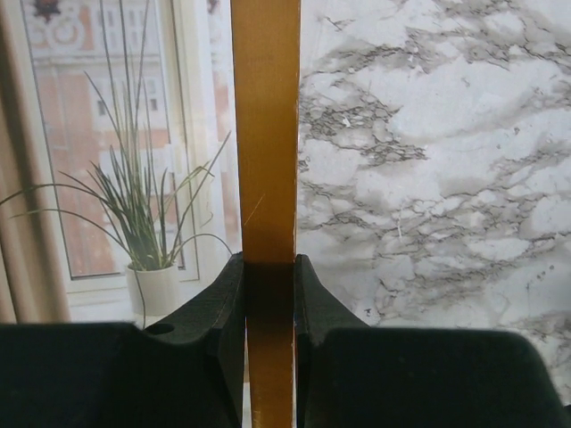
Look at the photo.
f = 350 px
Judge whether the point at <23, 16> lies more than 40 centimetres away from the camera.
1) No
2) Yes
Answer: 1)
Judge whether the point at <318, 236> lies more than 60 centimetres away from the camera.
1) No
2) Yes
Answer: 1)
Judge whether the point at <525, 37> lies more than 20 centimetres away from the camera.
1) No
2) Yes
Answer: 2)
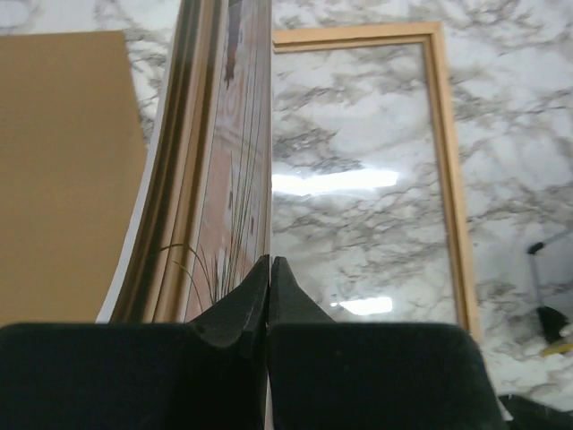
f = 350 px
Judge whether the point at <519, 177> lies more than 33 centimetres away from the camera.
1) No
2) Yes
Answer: 2)
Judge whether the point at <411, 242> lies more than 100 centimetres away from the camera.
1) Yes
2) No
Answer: 2)
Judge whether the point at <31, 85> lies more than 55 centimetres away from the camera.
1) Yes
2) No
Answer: 2)
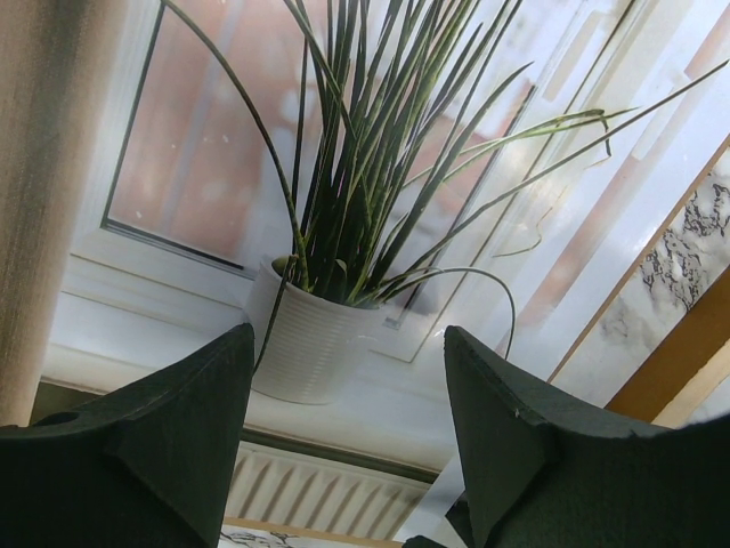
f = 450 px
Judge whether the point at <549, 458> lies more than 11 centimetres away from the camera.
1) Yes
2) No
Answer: 2)
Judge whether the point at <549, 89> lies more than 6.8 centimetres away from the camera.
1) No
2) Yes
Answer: 2)
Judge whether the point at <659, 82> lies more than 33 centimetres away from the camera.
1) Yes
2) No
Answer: 2)
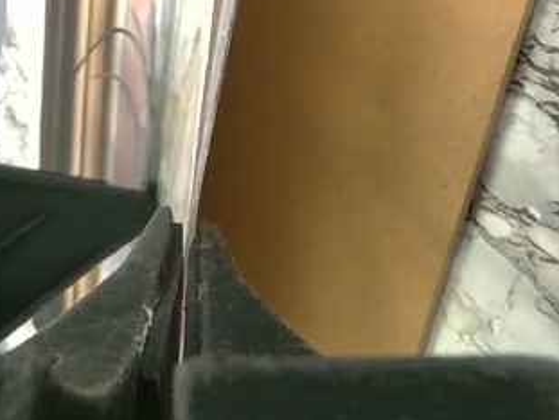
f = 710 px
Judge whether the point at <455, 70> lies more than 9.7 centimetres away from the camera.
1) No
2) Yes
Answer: 2)
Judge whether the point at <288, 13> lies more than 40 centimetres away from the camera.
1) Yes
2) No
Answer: 2)
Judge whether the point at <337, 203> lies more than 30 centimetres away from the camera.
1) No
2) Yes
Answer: 1)
